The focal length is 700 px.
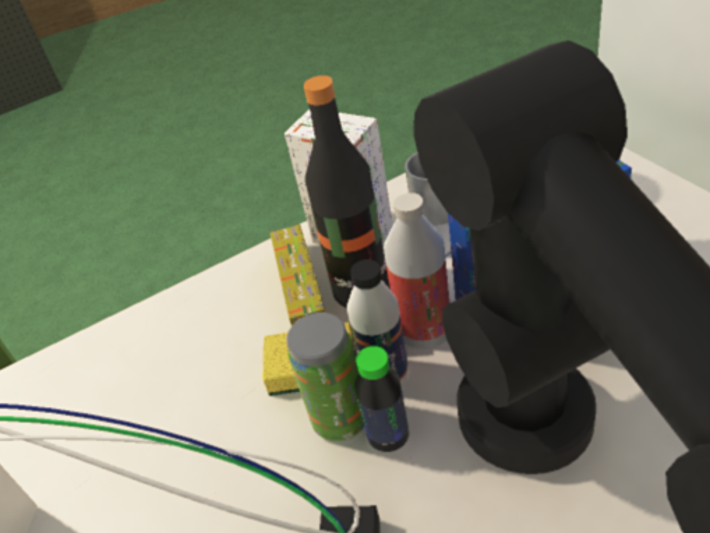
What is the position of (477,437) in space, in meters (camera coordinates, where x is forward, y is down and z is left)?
(0.699, 0.168, -0.121)

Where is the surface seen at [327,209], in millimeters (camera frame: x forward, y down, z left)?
(792, -64, 32)

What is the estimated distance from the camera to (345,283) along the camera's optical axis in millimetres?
870

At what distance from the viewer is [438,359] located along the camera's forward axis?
81.9cm

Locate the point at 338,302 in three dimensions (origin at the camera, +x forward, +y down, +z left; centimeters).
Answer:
(90.9, 4.6, 2.2)

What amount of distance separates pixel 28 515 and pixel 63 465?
2.68 inches

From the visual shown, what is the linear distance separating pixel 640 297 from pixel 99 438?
0.432 m

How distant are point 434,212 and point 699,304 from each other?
22.57 inches

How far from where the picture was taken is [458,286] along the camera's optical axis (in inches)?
33.22

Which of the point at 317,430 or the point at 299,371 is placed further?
the point at 317,430

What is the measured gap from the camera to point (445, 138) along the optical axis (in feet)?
1.646

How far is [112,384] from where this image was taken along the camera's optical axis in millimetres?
868

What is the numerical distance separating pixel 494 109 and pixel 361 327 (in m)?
0.313

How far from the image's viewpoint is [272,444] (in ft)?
2.517

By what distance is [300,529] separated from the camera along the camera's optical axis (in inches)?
24.76

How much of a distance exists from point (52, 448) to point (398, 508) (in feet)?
1.087

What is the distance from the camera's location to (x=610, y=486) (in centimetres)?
67.8

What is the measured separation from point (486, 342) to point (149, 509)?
1.317 ft

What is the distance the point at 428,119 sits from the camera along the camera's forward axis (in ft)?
1.681
